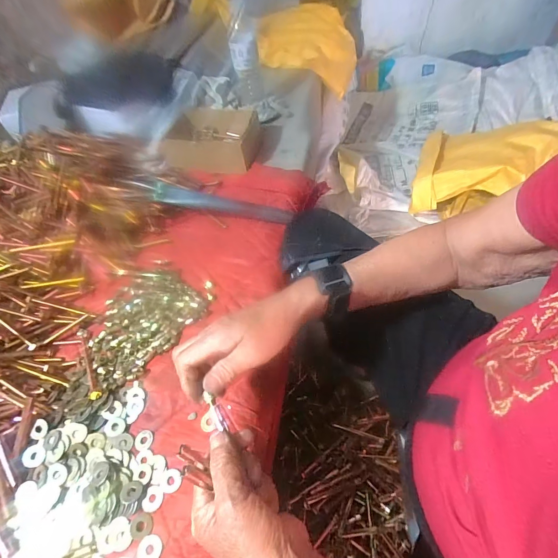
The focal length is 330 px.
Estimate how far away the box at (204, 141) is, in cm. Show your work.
Edges: (160, 143), (259, 148)
Actual size ≈ 21.7 cm
Apparent size = sqrt((259 - 160)^2 + (148 - 143)^2) = 99 px
Depth = focal length * actual size / apparent size = 330 * 21.7 / 99 = 72.3 cm
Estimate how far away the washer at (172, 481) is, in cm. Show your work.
Edges: (170, 468), (170, 494)
Actual size ≈ 2.7 cm
Apparent size = 494 - 468 = 26 px
Depth = focal length * actual size / apparent size = 330 * 2.7 / 26 = 34.3 cm
